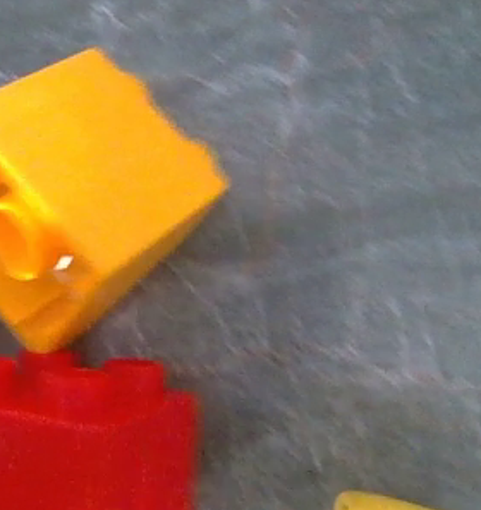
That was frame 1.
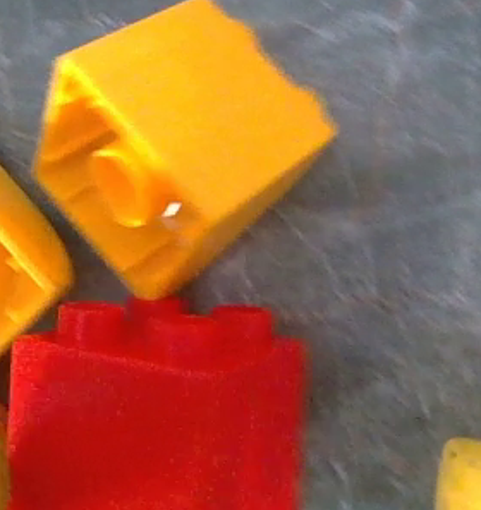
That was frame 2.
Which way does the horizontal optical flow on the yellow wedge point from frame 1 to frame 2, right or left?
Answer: right
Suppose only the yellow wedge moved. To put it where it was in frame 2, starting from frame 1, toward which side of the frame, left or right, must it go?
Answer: right
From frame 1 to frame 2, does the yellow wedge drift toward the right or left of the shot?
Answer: right
